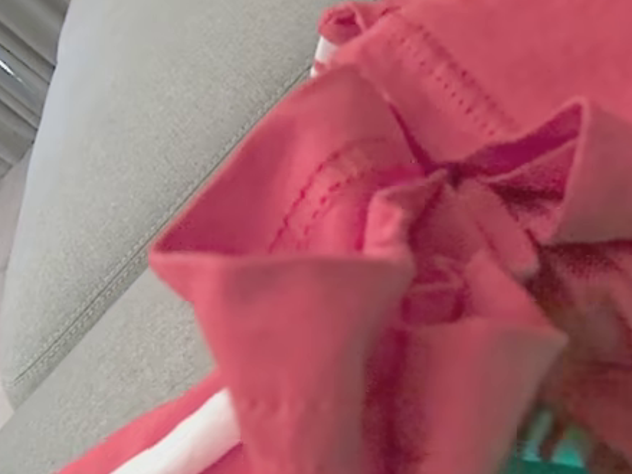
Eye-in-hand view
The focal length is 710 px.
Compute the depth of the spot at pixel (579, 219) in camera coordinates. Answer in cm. roughly 10 cm
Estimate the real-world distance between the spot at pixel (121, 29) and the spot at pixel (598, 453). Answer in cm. roughly 91 cm
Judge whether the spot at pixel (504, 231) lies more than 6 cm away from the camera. yes
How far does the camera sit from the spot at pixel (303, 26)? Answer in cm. roughly 51 cm
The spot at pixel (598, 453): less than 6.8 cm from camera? no
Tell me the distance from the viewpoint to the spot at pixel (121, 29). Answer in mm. roughly 925 mm
